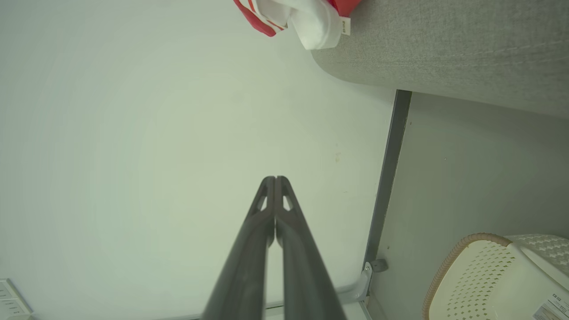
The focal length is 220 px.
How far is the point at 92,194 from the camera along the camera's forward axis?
574 millimetres

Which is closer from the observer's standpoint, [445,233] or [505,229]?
[505,229]

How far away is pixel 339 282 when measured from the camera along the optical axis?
0.966 metres

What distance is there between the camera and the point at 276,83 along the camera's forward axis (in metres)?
0.549

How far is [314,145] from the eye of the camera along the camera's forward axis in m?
0.645

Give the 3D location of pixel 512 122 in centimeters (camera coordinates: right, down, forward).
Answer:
(42.8, -10.3, 39.4)

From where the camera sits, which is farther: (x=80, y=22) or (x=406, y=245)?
(x=406, y=245)

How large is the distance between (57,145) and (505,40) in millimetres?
769

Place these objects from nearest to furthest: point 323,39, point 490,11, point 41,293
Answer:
point 490,11
point 323,39
point 41,293

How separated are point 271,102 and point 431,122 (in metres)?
0.430

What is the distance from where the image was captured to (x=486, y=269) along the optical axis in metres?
0.406

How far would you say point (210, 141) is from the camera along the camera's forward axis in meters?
0.585

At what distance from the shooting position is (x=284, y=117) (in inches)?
23.27

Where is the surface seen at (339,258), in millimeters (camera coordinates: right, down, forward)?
(224, 329, 893)

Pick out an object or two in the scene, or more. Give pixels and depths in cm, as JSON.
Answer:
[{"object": "seat", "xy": [444, 48], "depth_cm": 15.8}, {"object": "basket", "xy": [498, 279], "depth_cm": 42.4}]

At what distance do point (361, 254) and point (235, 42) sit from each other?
86.0cm

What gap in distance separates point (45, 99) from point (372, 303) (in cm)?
125.6

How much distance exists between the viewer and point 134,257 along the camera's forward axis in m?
0.691
